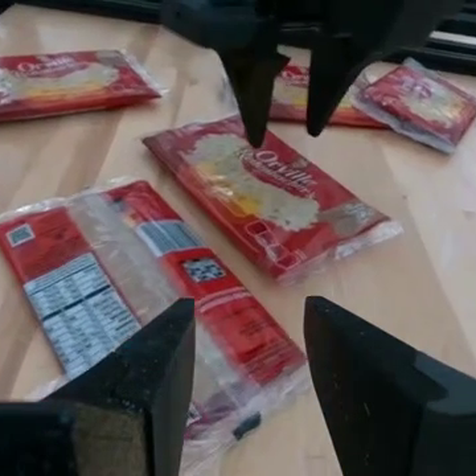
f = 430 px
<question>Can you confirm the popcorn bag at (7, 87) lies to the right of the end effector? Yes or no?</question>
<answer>No</answer>
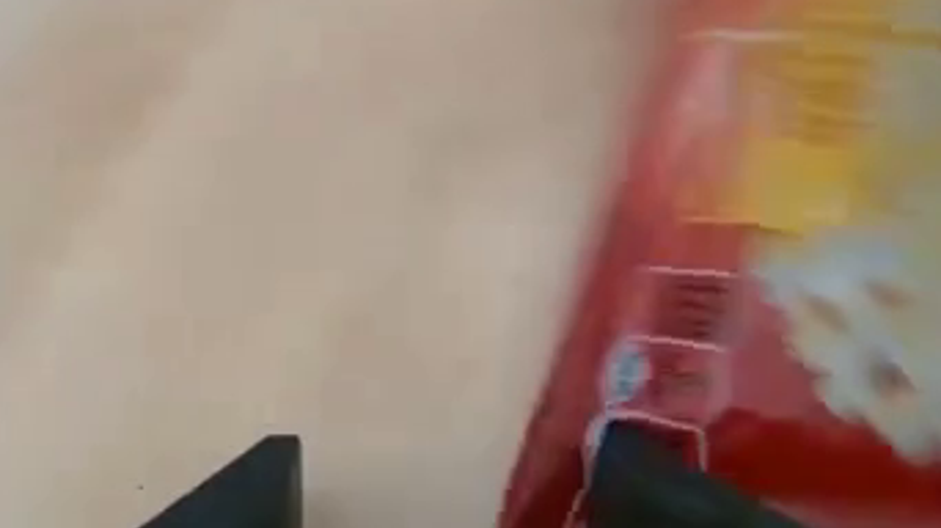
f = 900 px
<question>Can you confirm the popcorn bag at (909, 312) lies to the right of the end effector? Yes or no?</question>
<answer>Yes</answer>
